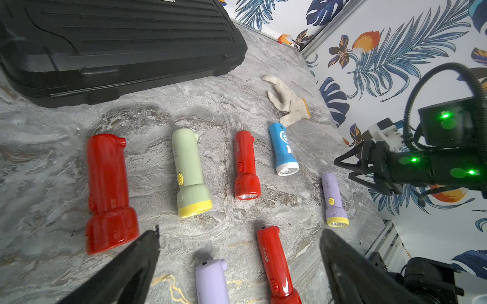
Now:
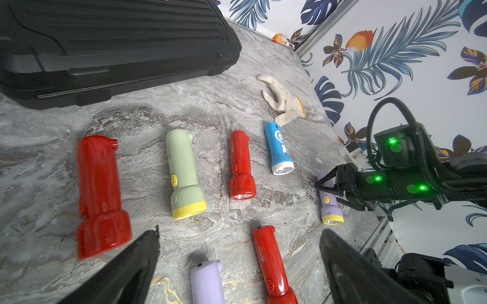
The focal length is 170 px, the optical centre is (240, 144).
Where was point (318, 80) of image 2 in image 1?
[324, 81]
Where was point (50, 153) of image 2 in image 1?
[61, 150]
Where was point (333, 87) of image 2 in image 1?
[339, 88]
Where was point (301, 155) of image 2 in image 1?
[305, 156]
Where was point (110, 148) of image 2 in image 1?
[118, 146]
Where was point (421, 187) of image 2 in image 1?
moved
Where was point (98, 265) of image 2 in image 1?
[105, 261]
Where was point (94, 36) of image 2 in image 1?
[105, 37]
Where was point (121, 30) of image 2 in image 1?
[130, 31]
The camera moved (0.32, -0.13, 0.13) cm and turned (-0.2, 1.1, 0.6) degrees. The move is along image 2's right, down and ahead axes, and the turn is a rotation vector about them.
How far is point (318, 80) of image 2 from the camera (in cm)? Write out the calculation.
Match in image 1: (324, 81)
Lens distortion: small
Without the rotation = (324, 81) rotated by (0.2, -1.1, -0.6) degrees = (319, 80)
Shift in x = 319 - 318 = 1 px, too small to triangulate
Depth by eye ≈ 79.1 cm
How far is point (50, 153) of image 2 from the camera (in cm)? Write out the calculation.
Match in image 1: (61, 150)
Lens distortion: small
Without the rotation = (61, 150) rotated by (0.2, -1.1, -0.6) degrees = (54, 151)
Shift in x = 54 - 50 = 4 px, too small to triangulate
Depth by eye ≈ 19.9 cm
